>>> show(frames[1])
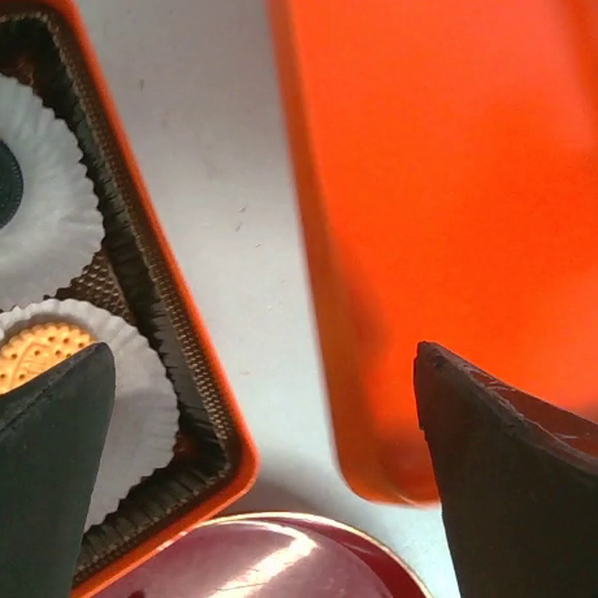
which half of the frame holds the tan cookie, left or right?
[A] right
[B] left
B
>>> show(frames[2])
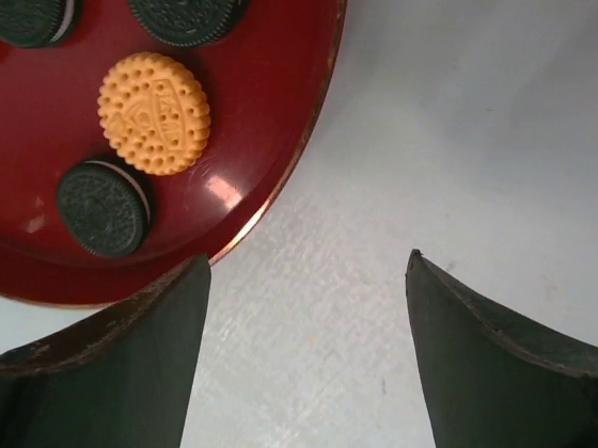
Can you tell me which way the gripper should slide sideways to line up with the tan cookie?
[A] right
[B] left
B
